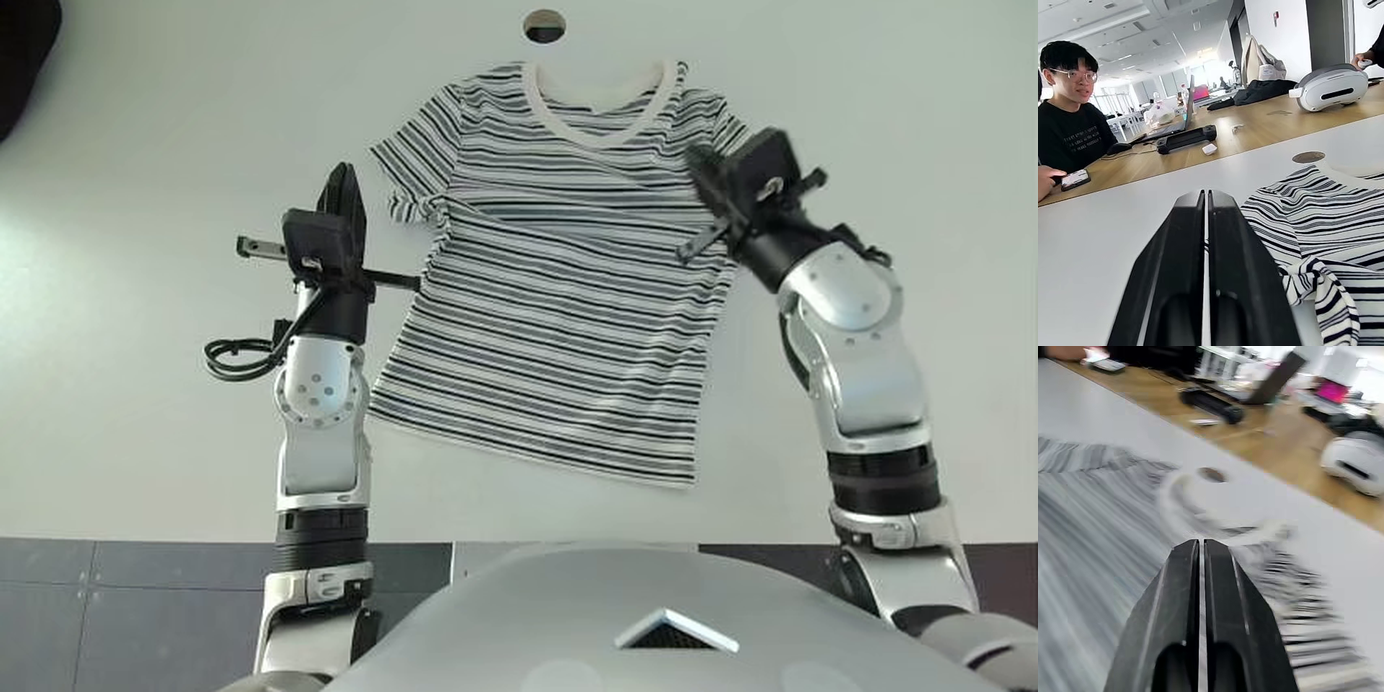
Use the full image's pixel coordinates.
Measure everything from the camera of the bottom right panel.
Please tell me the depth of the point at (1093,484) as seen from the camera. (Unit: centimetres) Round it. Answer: 26 cm
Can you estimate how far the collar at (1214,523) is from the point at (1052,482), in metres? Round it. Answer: 0.19 m
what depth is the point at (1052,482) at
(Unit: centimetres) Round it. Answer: 24 cm
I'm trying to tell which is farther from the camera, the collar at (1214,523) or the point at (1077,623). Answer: the collar at (1214,523)
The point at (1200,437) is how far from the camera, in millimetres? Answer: 510 mm
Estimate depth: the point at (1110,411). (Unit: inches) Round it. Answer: 18 in
